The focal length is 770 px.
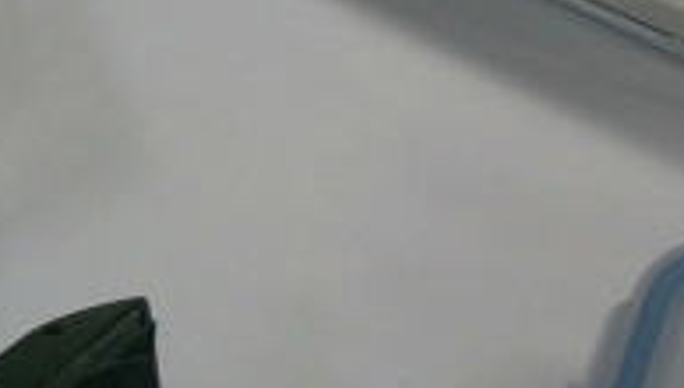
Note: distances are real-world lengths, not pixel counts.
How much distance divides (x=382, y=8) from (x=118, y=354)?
0.20 m

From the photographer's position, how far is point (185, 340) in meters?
0.18

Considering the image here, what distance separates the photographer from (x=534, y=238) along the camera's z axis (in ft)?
0.62

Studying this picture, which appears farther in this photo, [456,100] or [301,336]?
[456,100]

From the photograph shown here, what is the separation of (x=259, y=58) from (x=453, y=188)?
0.266 ft

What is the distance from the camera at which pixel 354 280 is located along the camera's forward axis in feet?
0.62

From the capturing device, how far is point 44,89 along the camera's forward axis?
0.25m

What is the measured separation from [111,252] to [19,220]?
2.9cm

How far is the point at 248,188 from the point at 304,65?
0.169 ft

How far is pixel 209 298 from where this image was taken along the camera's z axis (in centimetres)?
19.1

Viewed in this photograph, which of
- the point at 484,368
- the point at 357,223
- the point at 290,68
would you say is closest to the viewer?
the point at 484,368

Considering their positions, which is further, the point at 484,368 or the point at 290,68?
the point at 290,68

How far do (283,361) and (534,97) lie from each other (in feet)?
0.35

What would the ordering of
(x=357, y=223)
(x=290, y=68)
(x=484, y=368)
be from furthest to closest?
(x=290, y=68) → (x=357, y=223) → (x=484, y=368)

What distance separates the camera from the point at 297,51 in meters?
0.25

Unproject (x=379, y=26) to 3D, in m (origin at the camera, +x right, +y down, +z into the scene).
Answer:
(0.013, -0.053, 0.254)

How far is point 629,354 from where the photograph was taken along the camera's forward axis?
165 mm

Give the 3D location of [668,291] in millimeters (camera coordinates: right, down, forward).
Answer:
(78, 23, 174)

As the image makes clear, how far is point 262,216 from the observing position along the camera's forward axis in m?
0.21

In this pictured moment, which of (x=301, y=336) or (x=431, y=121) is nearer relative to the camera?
(x=301, y=336)

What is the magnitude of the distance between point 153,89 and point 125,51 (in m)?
0.02

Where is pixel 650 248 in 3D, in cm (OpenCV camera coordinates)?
(7.7, 1.3, 18.3)

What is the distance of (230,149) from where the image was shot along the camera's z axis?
0.22 metres
